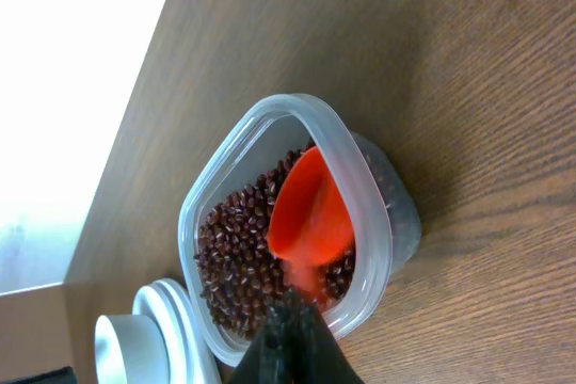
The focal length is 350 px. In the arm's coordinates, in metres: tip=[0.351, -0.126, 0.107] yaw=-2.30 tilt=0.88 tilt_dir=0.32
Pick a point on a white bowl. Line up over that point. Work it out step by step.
White bowl: pixel (131, 358)
Going straight down, the gripper lands at: (466, 255)
Offset right in the picture ~ -0.283 m
Offset up in the picture ~ -0.138 m
Picture right, in the arm's axes = (cos(yaw), sin(yaw)) = (cos(-2.30), sin(-2.30)) = (-0.666, -0.746)
Picture up, in the arm's axes = (-sin(yaw), cos(yaw)) = (0.746, -0.666)
Move = offset right * picture right + offset up * picture up = -0.283 * (-0.666, -0.746) + (-0.138) * (0.746, -0.666) = (0.086, 0.303) m
Goal = tip + move = (0.351, -0.126) + (0.086, 0.303) = (0.437, 0.177) m
Distance to move = sqrt(0.086**2 + 0.303**2) = 0.315 m
Lined up before the move (within 0.02 m)? 0.315 >= 0.02, so no
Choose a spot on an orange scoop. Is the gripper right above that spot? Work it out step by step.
Orange scoop: pixel (312, 228)
Going straight down, the gripper lands at: (466, 255)
Offset right in the picture ~ -0.057 m
Offset up in the picture ~ 0.013 m
Picture right, in the arm's axes = (cos(yaw), sin(yaw)) = (cos(-2.30), sin(-2.30)) = (-0.666, -0.746)
Picture up, in the arm's axes = (-sin(yaw), cos(yaw)) = (0.746, -0.666)
Move = offset right * picture right + offset up * picture up = -0.057 * (-0.666, -0.746) + 0.013 * (0.746, -0.666) = (0.048, 0.034) m
Goal = tip + move = (0.351, -0.126) + (0.048, 0.034) = (0.399, -0.092) m
Distance to move = sqrt(0.048**2 + 0.034**2) = 0.059 m
Lined up (within 0.02 m)? 0.059 >= 0.02, so no
